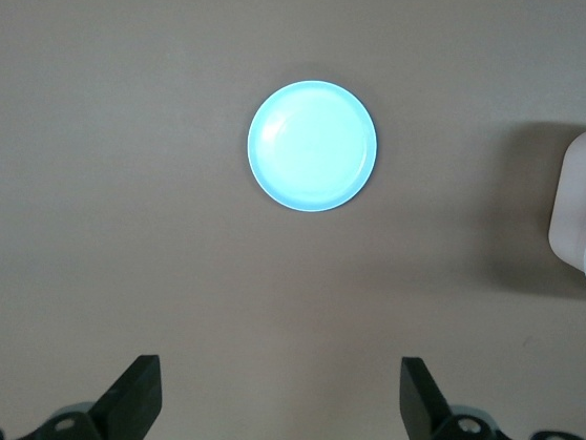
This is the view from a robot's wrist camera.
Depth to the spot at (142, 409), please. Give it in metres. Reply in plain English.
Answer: In this image, the depth of the spot at (142, 409) is roughly 0.136 metres.
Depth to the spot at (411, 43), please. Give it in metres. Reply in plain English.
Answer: In this image, the depth of the spot at (411, 43) is roughly 0.571 metres.
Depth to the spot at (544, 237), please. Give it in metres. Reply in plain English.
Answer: In this image, the depth of the spot at (544, 237) is roughly 0.597 metres.
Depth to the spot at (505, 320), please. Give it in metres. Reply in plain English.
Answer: In this image, the depth of the spot at (505, 320) is roughly 0.622 metres.
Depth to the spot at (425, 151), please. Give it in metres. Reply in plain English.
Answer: In this image, the depth of the spot at (425, 151) is roughly 0.593 metres.
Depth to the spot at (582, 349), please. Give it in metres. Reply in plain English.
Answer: In this image, the depth of the spot at (582, 349) is roughly 0.619 metres.
